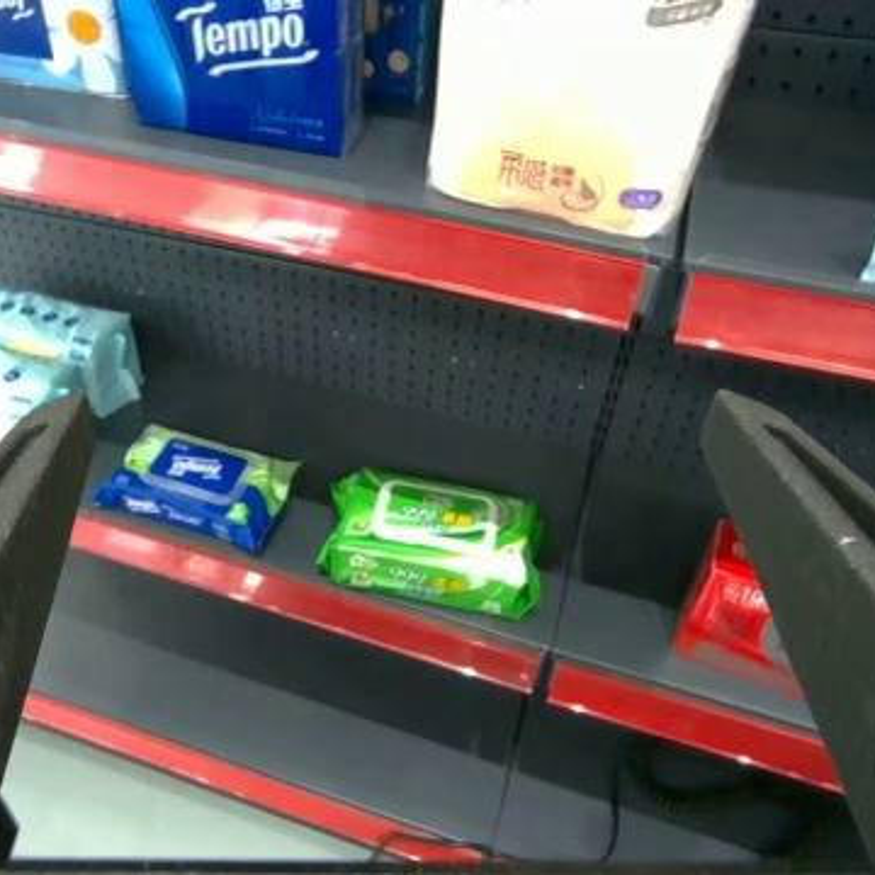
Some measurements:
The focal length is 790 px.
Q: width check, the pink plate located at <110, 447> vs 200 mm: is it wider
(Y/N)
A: I don't see a pink plate.
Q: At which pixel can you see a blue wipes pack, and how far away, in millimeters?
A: <195, 477>, 766 mm
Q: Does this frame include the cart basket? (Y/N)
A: N
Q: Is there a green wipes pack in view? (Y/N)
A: Y
